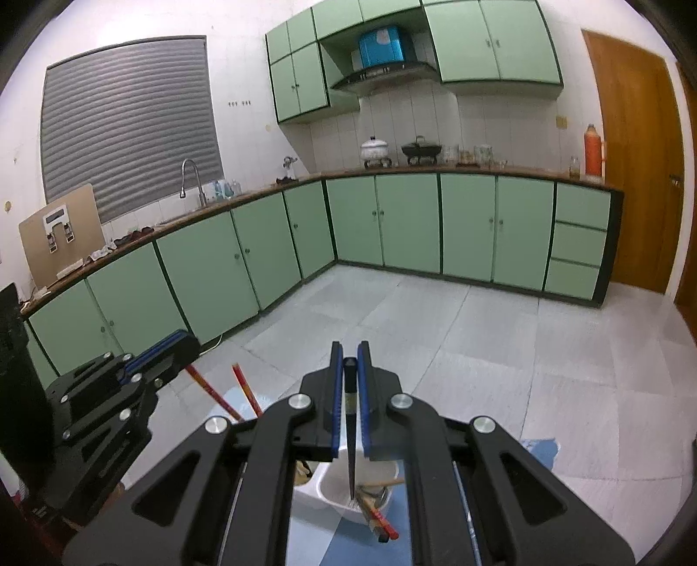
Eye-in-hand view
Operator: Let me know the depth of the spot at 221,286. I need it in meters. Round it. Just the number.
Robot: 1.45
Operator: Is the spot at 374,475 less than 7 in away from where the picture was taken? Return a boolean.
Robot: False
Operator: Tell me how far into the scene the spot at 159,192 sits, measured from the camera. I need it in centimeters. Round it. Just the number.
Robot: 145
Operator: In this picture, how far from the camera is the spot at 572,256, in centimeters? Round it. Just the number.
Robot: 116
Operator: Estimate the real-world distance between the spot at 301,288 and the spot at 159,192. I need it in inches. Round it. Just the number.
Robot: 52
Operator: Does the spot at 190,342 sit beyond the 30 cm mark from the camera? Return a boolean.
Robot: False
